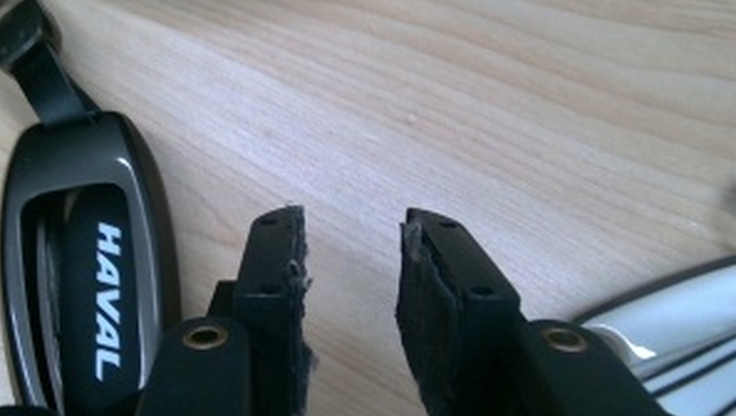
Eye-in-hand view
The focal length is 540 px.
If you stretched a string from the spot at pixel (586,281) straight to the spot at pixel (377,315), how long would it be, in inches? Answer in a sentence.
The actual distance between the spot at pixel (586,281) and the spot at pixel (377,315) is close to 2.2 in.

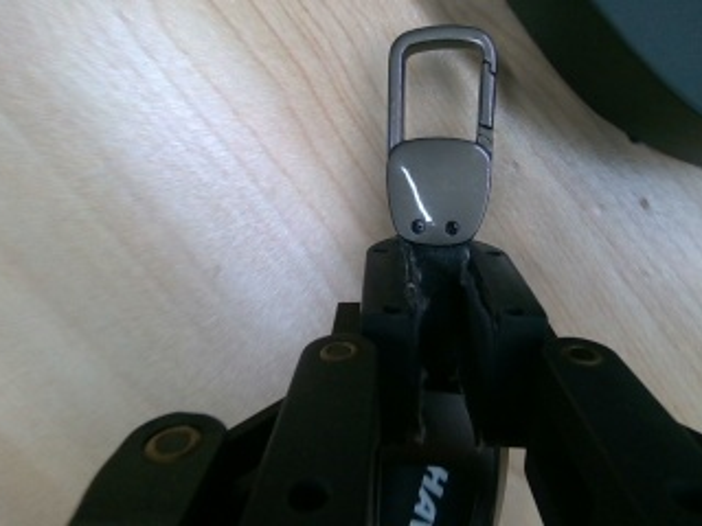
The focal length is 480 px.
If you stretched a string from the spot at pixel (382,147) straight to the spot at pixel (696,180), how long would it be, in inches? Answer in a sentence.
The actual distance between the spot at pixel (382,147) and the spot at pixel (696,180) is close to 2.9 in.

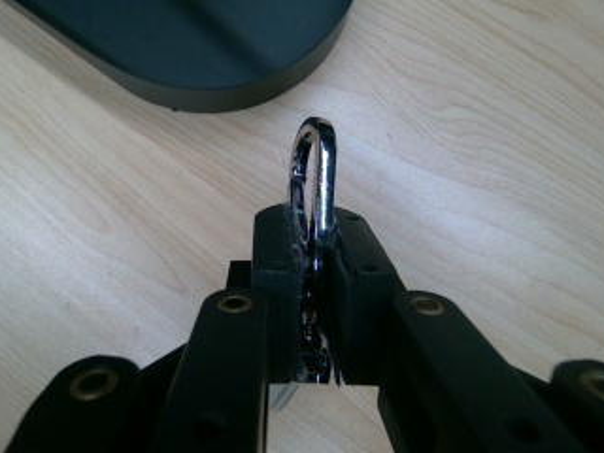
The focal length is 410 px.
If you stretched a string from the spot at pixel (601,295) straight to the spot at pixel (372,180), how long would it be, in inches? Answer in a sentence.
The actual distance between the spot at pixel (601,295) and the spot at pixel (372,180) is close to 5.1 in.

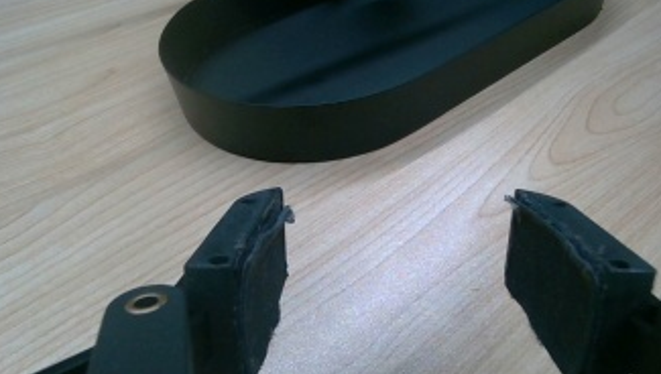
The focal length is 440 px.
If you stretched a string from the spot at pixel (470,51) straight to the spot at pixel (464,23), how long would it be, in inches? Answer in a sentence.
The actual distance between the spot at pixel (470,51) and the spot at pixel (464,23) is close to 3.4 in.

